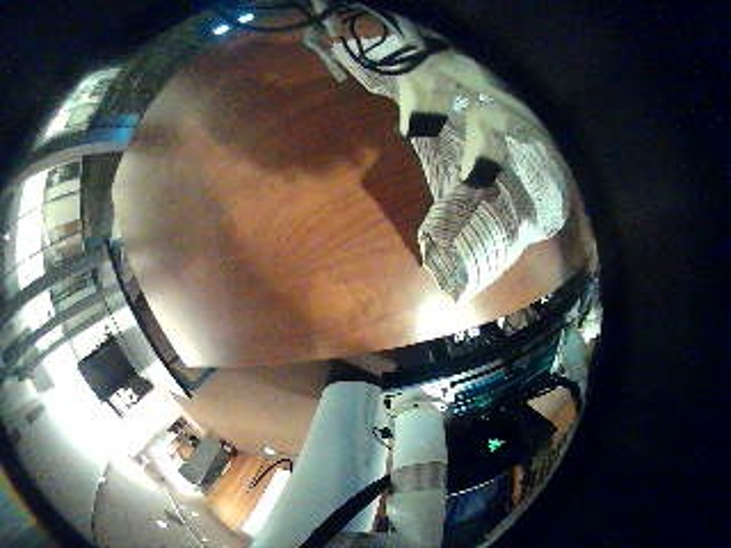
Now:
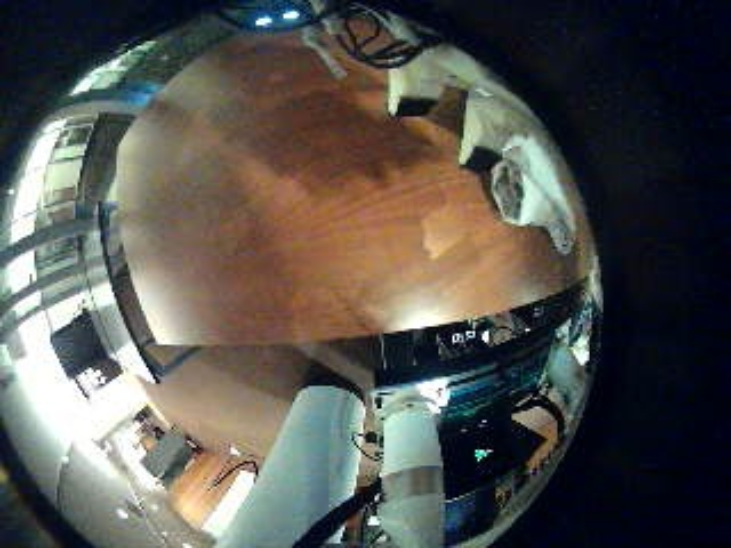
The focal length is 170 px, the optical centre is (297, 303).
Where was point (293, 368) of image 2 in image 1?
[321, 368]
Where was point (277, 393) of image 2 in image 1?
[308, 392]
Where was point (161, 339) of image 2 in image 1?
[189, 362]
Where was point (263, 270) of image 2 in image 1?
[264, 307]
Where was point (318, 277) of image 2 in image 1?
[310, 310]
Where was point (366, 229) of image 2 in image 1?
[344, 266]
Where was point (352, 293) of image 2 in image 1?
[341, 321]
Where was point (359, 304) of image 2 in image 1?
[349, 330]
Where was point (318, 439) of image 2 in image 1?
[346, 435]
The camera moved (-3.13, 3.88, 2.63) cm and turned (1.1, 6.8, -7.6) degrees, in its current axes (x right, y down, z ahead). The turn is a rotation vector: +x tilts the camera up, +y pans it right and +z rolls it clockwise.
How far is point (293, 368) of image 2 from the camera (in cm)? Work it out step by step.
Match in image 1: (321, 368)
Lens distortion: small
Corrected for the turn = (321, 368) rotated by (-1.1, -6.8, 7.6) degrees = (292, 373)
Disparity in y = 373 - 368 = 5 px, too small to triangulate
Depth by eye: about 121.1 cm
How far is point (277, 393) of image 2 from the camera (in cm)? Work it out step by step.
Match in image 1: (308, 392)
Lens distortion: small
Corrected for the turn = (308, 392) rotated by (-1.1, -6.8, 7.6) degrees = (276, 396)
Disparity in y = 396 - 393 = 3 px, too small to triangulate
Depth by eye: about 138.7 cm
